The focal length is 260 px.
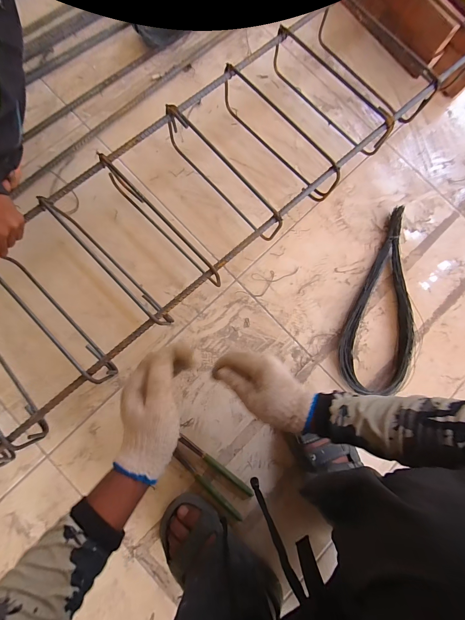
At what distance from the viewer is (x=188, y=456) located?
1.649 feet

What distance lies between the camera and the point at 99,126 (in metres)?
0.614

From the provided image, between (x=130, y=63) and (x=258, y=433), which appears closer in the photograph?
(x=258, y=433)

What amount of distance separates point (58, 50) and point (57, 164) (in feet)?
1.000

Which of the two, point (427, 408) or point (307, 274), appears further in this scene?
point (307, 274)

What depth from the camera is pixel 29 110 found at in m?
0.609

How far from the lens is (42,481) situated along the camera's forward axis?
19.56 inches

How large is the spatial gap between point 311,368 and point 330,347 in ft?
0.197

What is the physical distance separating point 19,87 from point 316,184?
48.6 cm

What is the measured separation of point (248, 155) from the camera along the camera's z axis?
2.043ft

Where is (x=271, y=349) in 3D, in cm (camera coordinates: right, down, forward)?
(8.3, 8.5, 55.9)

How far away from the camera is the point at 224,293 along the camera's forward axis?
569mm

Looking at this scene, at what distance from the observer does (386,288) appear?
583 mm

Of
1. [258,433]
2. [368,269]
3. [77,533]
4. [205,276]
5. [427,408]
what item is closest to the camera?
[77,533]

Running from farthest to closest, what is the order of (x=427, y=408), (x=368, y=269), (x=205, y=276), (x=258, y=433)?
(x=368, y=269)
(x=258, y=433)
(x=205, y=276)
(x=427, y=408)

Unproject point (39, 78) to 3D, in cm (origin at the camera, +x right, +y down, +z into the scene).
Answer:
(-45.5, -54.5, 62.2)

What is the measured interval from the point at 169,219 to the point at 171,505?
1.869 feet

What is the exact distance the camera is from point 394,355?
1.845ft

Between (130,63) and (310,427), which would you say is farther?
(130,63)

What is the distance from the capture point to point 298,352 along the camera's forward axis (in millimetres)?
561

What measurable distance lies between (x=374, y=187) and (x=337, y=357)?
408 millimetres

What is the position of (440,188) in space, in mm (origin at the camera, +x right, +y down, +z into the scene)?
(509, -297, 644)

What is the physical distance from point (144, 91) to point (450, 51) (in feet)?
2.369
